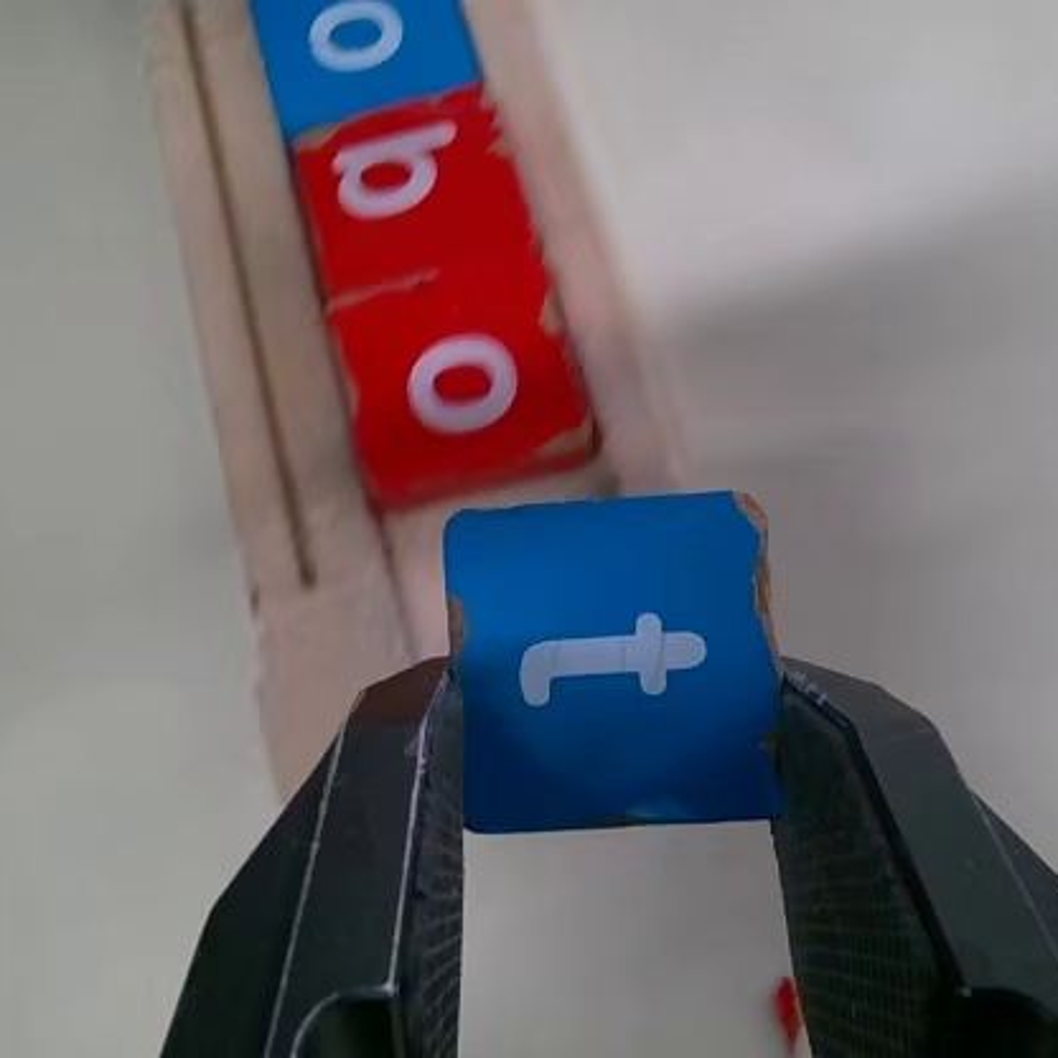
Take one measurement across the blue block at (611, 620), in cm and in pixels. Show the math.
Real span ≈ 3.2 cm
Opposite edges: (603, 503), (627, 822)
Span in pixels = √((627 − 603)² + (822 − 503)²) = 320 px
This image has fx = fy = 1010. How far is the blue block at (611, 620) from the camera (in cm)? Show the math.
Depth = focal length × real span ÷ span in pixels = 1010 × 3.2 ÷ 320 = 10.1 cm
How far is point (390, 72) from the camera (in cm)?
15.7
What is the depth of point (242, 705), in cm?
14.6
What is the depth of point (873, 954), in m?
0.068
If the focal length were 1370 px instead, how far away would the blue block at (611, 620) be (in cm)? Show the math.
Depth = focal length × real span ÷ span in pixels = 1370 × 3.2 ÷ 320 = 13.7 cm
